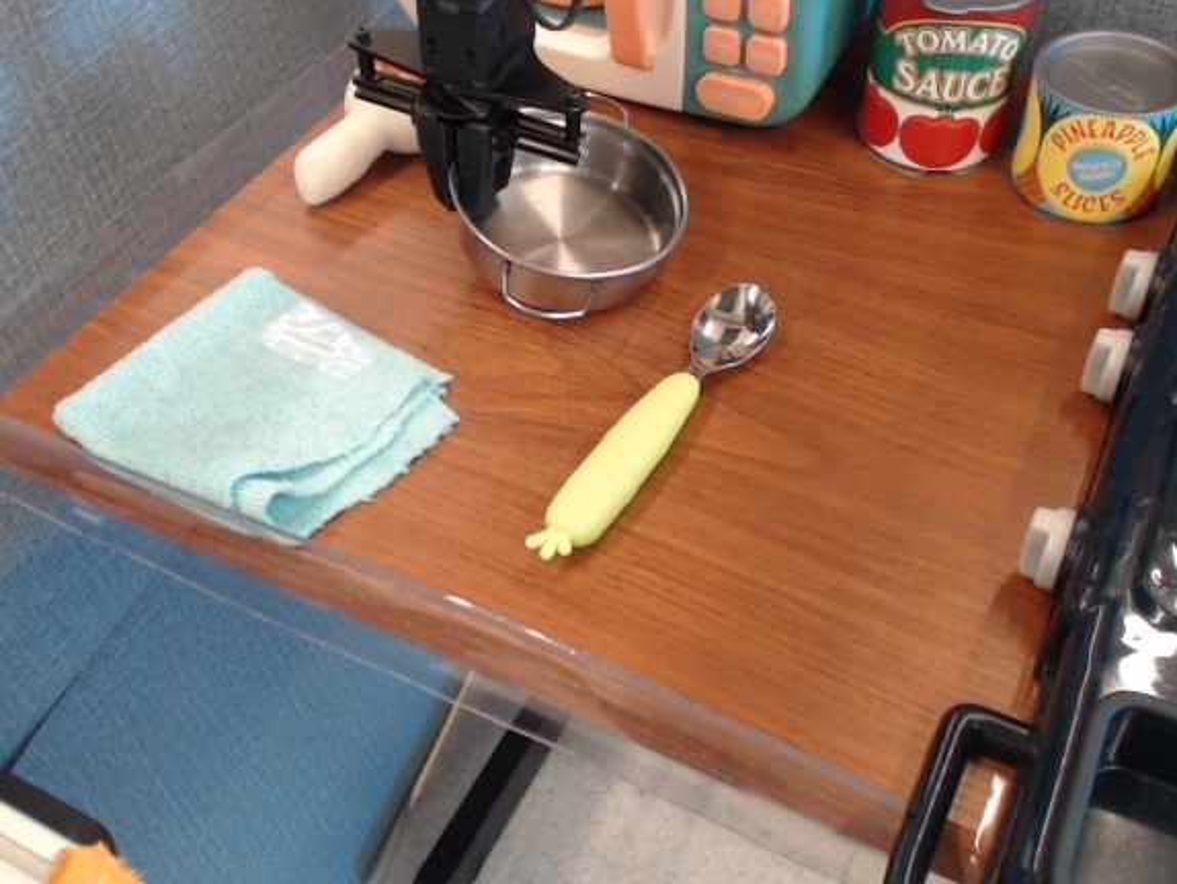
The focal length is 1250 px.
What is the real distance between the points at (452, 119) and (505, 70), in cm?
3.4
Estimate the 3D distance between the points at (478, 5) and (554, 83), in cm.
4.5
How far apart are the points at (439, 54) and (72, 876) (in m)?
0.320
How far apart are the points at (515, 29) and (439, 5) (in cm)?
3.7
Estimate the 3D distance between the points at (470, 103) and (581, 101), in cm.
5.3
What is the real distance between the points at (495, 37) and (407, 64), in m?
0.040
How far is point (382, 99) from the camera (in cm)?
51.3
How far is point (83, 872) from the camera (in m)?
0.254
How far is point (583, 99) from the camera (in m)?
0.478
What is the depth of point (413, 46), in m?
0.496
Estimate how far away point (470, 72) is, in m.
0.477
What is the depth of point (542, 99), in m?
0.477
